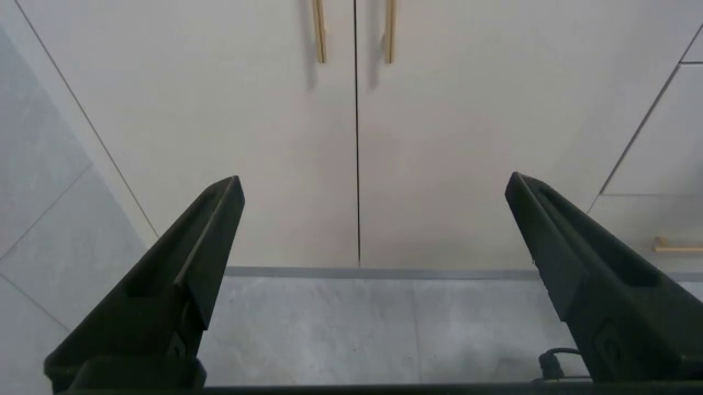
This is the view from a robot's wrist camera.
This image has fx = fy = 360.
**Question:** I want to know how far the cabinet doors located at (357, 121) is from the camera.
1) 11.2 inches
2) 33.3 inches
3) 19.3 inches
4) 6.5 inches
**Answer:** 3

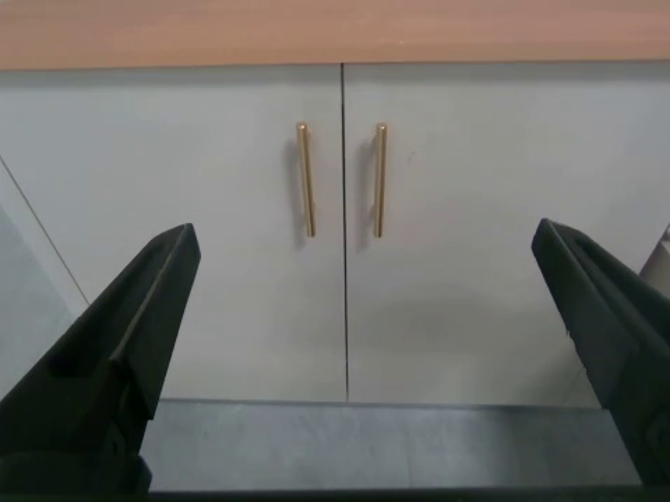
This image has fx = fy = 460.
**Question:** I want to know how far the cabinet doors located at (239, 209) is from the camera.
1) 38.5 inches
2) 20.9 inches
3) 130.3 inches
4) 70.8 inches
**Answer:** 2

